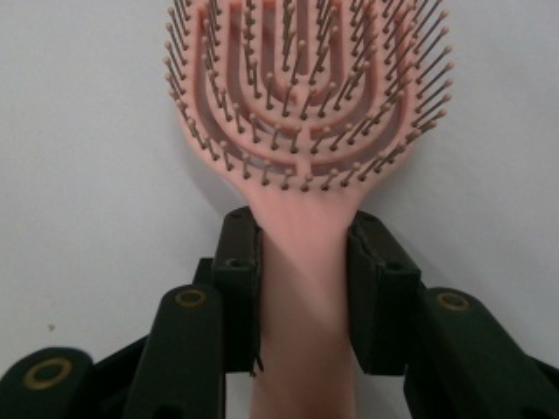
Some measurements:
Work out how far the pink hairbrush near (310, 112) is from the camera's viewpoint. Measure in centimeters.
8.5 cm.
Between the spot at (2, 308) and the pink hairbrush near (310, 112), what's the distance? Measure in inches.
4.0 in.
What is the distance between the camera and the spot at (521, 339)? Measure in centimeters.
10.9 cm.
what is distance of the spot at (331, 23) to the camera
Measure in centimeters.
9.1 cm.
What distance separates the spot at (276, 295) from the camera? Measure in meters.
0.080 m.
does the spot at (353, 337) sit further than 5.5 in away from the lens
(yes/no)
No.
